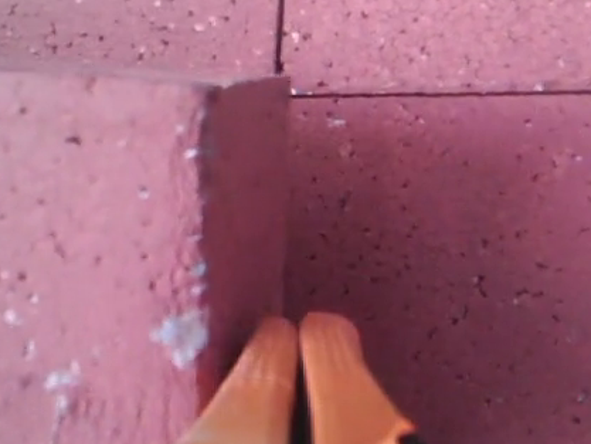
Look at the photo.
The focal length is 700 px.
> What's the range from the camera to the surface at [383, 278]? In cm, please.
That's 17.5 centimeters.
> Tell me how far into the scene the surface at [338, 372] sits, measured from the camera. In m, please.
The camera is 0.096 meters from the surface at [338, 372].
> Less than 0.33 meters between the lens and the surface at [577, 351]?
yes
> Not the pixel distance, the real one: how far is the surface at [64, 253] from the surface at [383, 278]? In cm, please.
Looks like 8.6 centimeters.
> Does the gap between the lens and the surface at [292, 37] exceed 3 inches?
yes
